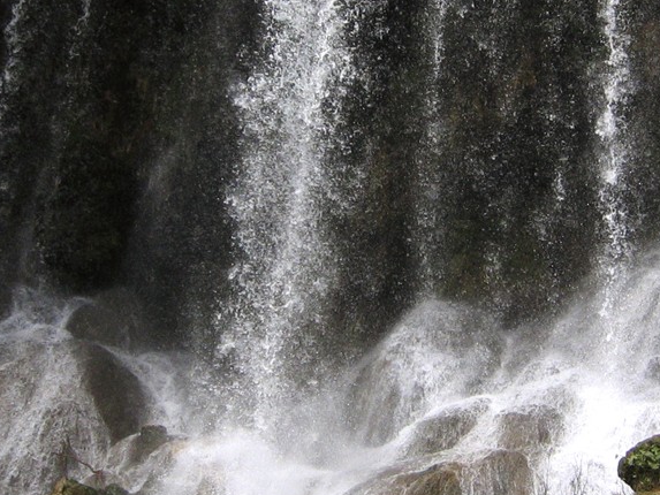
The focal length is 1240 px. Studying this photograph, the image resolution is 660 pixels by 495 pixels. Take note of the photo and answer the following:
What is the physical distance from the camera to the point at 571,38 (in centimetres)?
1400

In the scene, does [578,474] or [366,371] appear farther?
[366,371]

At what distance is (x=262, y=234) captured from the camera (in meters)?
14.5

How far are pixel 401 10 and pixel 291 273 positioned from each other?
11.0 feet

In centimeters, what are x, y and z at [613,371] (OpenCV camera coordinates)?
(271, 119, 1179)

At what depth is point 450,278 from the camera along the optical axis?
46.1ft

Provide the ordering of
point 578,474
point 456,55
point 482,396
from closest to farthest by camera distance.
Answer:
point 578,474 → point 482,396 → point 456,55

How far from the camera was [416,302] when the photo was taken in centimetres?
1403

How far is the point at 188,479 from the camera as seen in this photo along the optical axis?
11940 mm

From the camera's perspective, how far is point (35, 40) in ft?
52.6

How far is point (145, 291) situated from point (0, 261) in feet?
6.02

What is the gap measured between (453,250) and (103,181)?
184 inches

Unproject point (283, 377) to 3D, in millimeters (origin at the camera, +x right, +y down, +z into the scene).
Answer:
(-485, 1391, 13642)

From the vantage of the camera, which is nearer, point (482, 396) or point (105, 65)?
point (482, 396)

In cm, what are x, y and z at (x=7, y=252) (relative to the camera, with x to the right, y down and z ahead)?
(-395, 5, 1577)

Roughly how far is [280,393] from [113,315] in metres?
2.79

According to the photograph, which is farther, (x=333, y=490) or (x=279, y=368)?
(x=279, y=368)

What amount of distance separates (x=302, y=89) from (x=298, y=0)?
1.15 meters

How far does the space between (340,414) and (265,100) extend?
13.2 feet

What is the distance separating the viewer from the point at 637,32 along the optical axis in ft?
44.7

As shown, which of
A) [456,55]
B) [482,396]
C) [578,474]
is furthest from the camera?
[456,55]

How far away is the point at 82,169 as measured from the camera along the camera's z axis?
15.9 meters

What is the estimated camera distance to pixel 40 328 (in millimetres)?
14966
